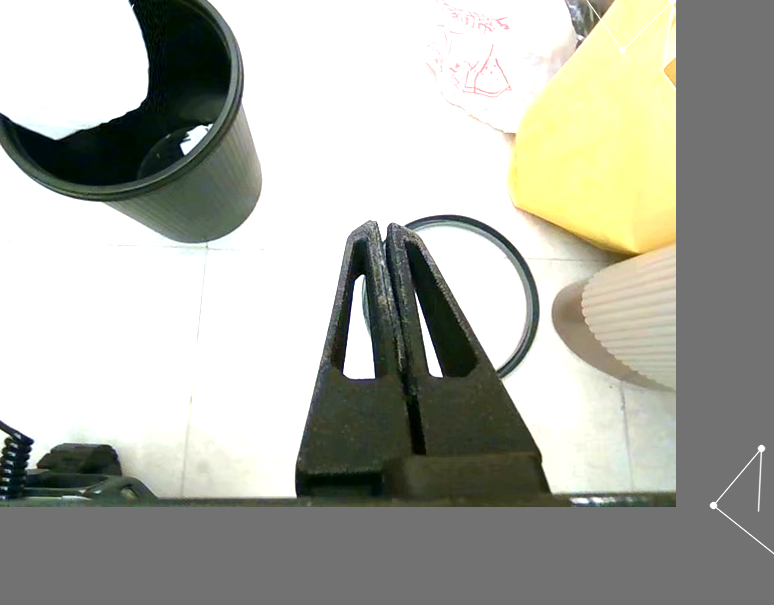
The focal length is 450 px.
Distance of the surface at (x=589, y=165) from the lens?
54.2 cm
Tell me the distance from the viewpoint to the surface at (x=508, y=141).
70.5 cm
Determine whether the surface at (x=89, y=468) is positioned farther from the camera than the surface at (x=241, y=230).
no
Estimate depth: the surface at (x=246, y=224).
68.6 cm
